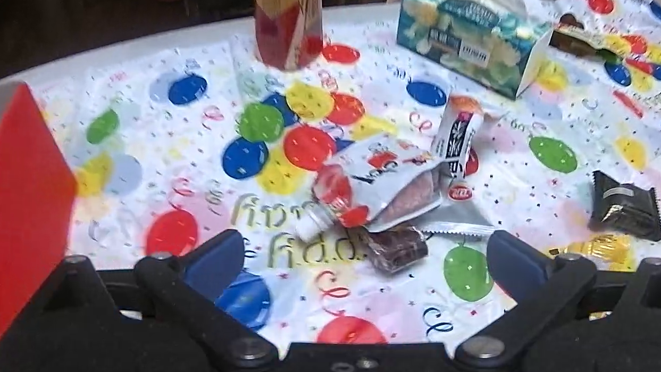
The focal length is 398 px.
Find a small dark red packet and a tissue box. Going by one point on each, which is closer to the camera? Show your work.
Small dark red packet: at (395, 247), depth ≈ 24.3 cm
Tissue box: at (471, 34), depth ≈ 39.7 cm
Comparison: 24.3 < 39.7
Answer: small dark red packet
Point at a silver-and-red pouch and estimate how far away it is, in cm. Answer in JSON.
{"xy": [377, 188], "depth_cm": 25.2}
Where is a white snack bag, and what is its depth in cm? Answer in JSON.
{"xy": [456, 145], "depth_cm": 28.0}
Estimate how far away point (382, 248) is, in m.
0.24
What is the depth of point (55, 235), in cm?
21.7
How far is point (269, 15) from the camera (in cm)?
37.2
